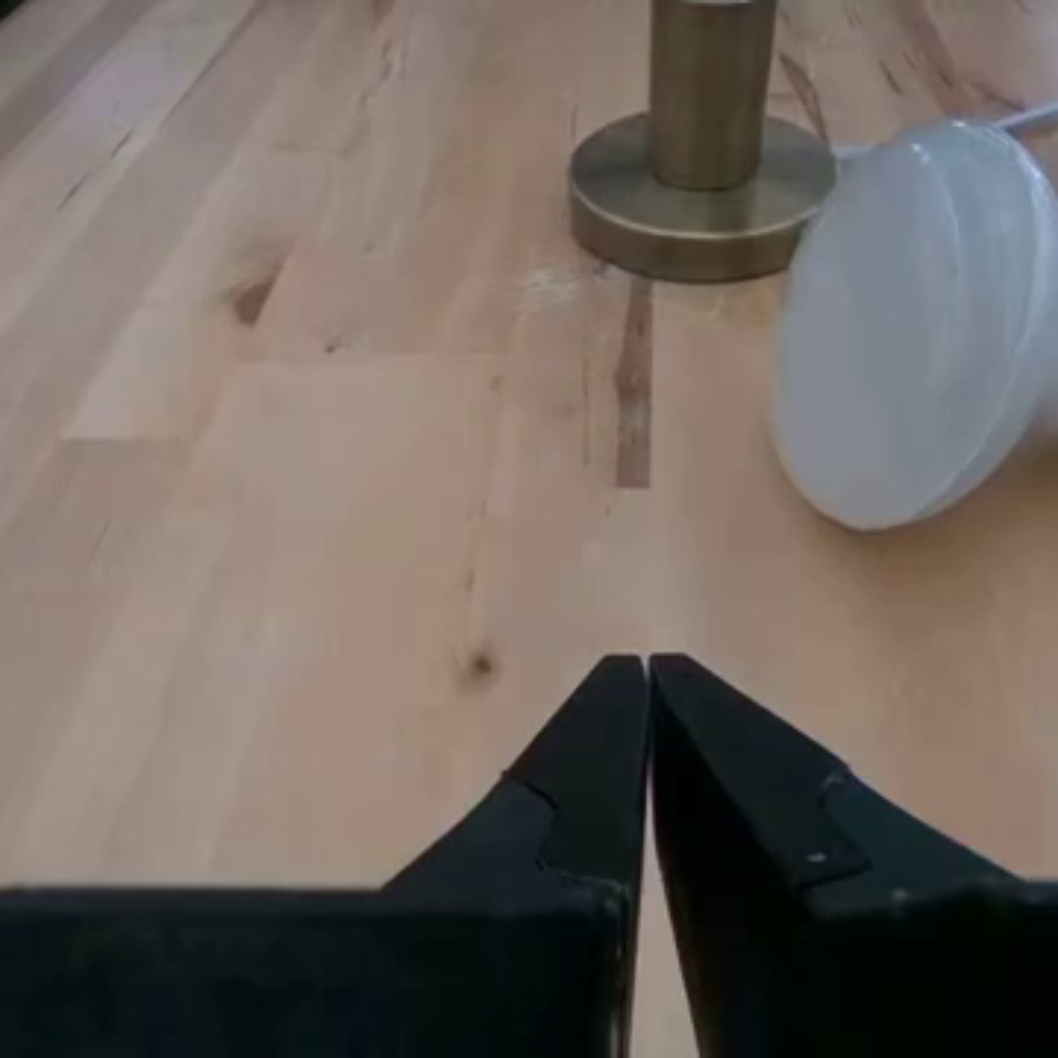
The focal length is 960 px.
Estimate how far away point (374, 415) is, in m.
0.28
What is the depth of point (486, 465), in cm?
26.9
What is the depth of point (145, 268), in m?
0.34
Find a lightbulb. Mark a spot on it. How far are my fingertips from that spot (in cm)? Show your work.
Where the fingertips would meet: at (654, 705), depth ~ 11.0 cm
Lightbulb: at (953, 354), depth ~ 20.1 cm
Ahead = object depth - fingertip depth = 20.1 - 11.0 = 9.1 cm
Right of the fingertips ~ 7.2 cm
Down from the fingertips ~ -5.8 cm
Straight-line distance = sqrt(ahead**2 + right**2 + down**2) = sqrt(9.1**2 + 7.2**2 + (-5.8)**2) = 13.0 cm
